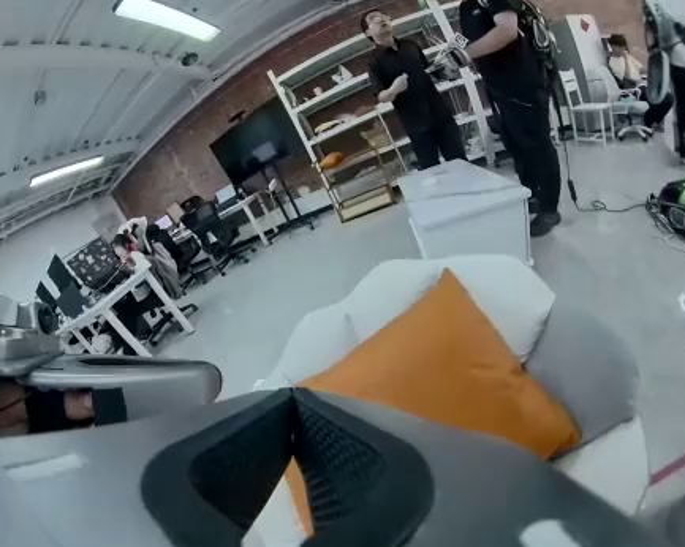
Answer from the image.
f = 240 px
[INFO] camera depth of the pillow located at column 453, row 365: 13.9 in
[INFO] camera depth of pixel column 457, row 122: 92.3 in
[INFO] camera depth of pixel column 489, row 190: 38.8 in
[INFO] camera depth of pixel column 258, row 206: 142.6 in
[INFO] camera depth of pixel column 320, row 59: 83.4 in
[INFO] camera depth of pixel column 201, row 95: 106.7 in
